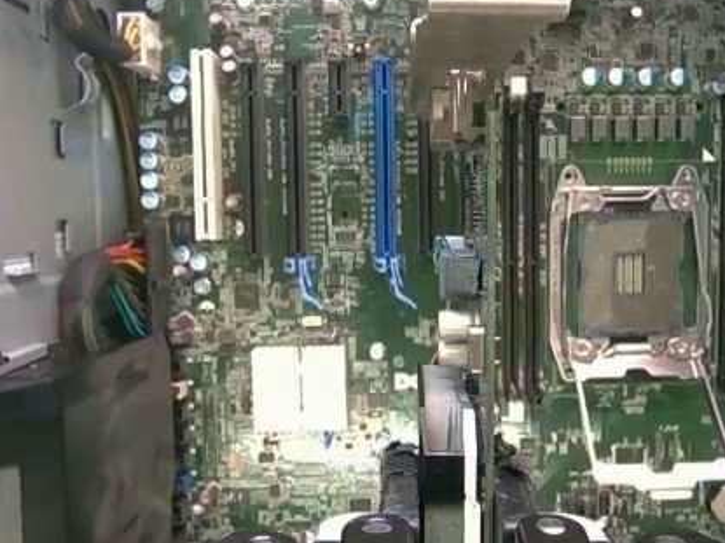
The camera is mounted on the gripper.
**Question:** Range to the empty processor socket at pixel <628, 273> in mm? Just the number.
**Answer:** 319

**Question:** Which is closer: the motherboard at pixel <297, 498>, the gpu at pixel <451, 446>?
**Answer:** gpu

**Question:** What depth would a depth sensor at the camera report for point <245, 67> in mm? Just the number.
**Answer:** 320

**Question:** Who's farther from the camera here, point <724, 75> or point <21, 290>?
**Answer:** point <724, 75>

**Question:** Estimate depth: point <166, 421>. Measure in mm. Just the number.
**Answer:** 307

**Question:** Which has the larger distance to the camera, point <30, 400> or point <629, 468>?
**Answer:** point <629, 468>

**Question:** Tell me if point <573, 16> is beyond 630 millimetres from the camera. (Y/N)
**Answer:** N

